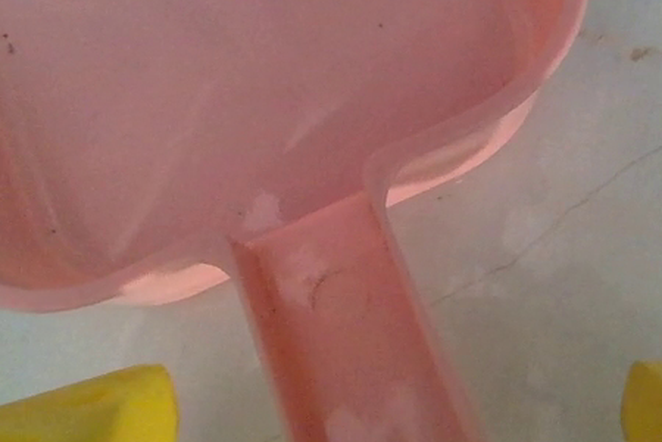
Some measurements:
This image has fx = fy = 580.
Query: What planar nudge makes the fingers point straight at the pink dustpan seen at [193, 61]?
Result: Left: 5.1 cm, up: 3.6 cm.
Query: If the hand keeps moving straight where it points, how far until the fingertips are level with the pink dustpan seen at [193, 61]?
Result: 7.2 cm.
